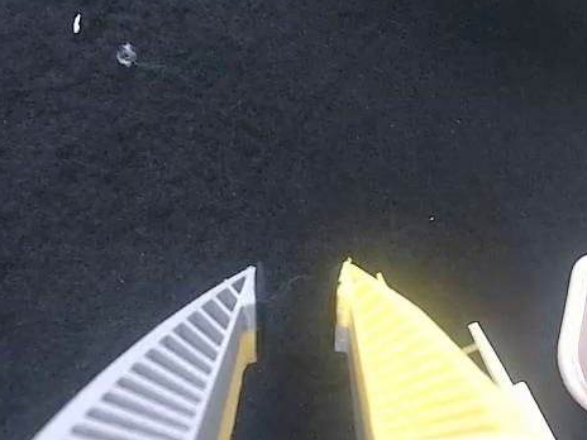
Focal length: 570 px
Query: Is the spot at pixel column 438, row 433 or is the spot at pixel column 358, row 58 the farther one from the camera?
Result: the spot at pixel column 358, row 58
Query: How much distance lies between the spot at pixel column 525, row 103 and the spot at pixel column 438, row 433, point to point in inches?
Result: roughly 9 inches
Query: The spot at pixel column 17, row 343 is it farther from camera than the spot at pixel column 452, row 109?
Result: nope
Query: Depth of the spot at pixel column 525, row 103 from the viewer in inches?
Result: roughly 11 inches
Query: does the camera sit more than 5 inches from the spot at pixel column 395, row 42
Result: yep
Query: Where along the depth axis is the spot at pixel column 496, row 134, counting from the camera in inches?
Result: roughly 10 inches
